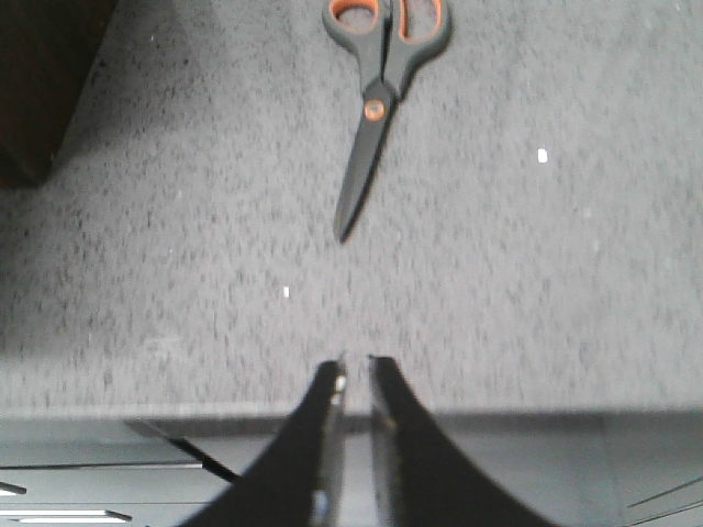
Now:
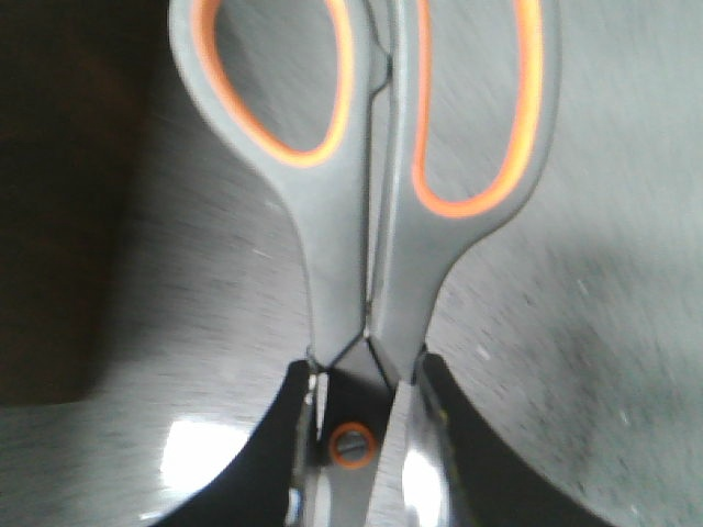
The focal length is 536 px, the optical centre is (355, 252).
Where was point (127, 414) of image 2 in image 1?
[72, 188]
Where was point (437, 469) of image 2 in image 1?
on the gripper
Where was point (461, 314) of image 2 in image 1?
[367, 57]
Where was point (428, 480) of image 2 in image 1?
on the gripper
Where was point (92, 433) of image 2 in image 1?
[38, 208]
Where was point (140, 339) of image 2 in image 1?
[81, 135]
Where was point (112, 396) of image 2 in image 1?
[56, 178]
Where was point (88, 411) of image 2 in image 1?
[33, 193]
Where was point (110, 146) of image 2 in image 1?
out of view
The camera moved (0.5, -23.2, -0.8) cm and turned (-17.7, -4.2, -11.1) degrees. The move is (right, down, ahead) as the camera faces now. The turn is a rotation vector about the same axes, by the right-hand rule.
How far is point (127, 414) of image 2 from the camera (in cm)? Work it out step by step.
Same point in image 1: (72, 188)
Lens distortion: small
Corrected for the turn = (72, 188) rotated by (17.7, 4.2, 11.1) degrees = (129, -41)
Parallax in y = -41 - 414 = -455 px
Pixels from centre = -41 - 252 = -293 px
Depth = (focal length · move down - pixels from centre · move ahead) / parallax = (536 · (-23.2) - (-293) · (-0.8)) / (-455) = (-12435.2 - 234.4) / (-455) = -12669.6 / (-455) = 27.8 cm
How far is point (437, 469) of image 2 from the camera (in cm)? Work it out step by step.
Same point in image 1: it moves with the camera, so can't triangulate
Depth ≈ 8.3 cm
